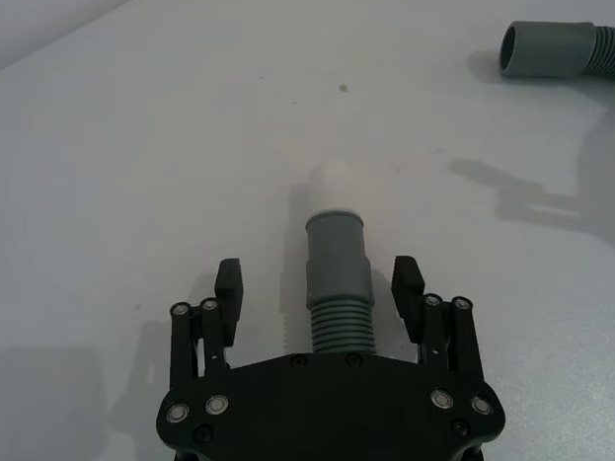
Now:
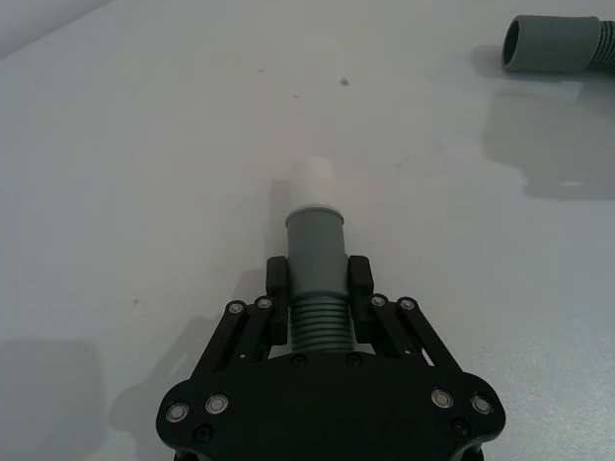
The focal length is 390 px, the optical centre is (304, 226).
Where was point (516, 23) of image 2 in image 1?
[512, 29]
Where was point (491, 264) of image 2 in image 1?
[489, 267]
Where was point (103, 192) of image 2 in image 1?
[105, 196]
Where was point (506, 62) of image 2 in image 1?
[503, 67]
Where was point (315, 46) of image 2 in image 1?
[315, 52]
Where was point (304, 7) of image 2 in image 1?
[304, 13]
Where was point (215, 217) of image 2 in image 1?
[216, 221]
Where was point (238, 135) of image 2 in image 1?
[238, 140]
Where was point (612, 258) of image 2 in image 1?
[611, 261]
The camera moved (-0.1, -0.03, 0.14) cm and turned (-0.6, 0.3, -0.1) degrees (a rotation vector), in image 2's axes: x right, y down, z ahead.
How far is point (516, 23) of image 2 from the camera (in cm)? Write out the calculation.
Same point in image 1: (512, 29)
Lens distortion: small
Corrected for the turn = (512, 29) rotated by (0.6, -0.3, 0.1) degrees = (511, 25)
Parallax in x = 511 − 516 = -5 px, too small to triangulate
Depth ≈ 22.4 cm
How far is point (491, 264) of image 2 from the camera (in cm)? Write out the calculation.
Same point in image 1: (489, 267)
Lens distortion: small
Corrected for the turn = (489, 267) rotated by (0.6, -0.3, 0.1) degrees = (486, 263)
Parallax in x = 486 − 491 = -5 px, too small to triangulate
Depth ≈ 17.4 cm
